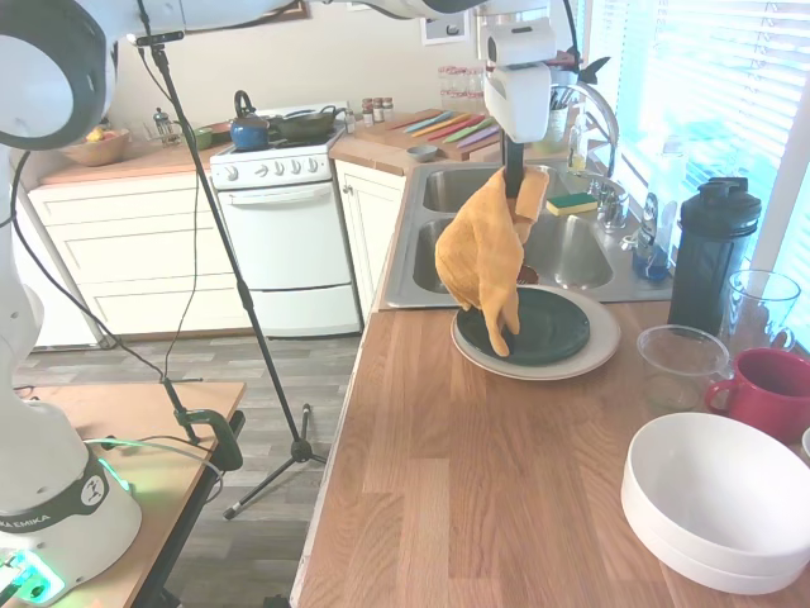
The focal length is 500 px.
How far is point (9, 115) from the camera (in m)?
0.359
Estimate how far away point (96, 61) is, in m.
0.386
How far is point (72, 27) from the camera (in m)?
0.369
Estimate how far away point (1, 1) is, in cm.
34.5
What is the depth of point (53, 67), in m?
0.359
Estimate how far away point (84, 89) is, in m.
0.377
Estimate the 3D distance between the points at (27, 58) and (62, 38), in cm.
2.9
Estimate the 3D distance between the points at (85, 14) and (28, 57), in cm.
5.8
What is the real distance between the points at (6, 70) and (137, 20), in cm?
11.9
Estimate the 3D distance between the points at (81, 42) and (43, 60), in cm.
3.2
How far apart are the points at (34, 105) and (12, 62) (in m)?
0.029
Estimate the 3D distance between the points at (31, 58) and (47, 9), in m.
0.041
